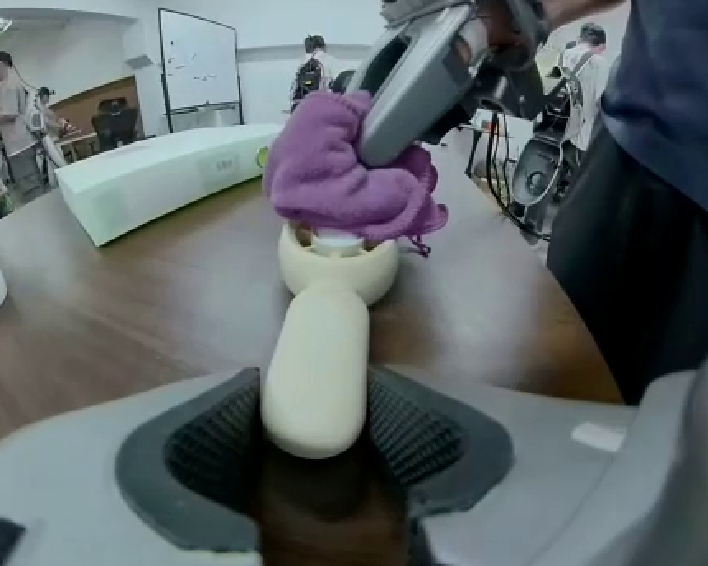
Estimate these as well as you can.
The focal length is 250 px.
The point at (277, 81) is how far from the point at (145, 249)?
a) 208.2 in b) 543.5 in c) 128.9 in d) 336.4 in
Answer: c)
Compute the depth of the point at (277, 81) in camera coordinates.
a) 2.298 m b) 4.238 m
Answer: a)
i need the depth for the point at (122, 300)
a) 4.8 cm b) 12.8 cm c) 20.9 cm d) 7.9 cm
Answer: b)
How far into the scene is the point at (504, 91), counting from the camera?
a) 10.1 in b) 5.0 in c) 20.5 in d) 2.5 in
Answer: b)
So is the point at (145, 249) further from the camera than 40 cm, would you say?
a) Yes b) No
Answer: b)
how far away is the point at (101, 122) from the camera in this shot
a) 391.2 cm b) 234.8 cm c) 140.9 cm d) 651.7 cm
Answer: c)
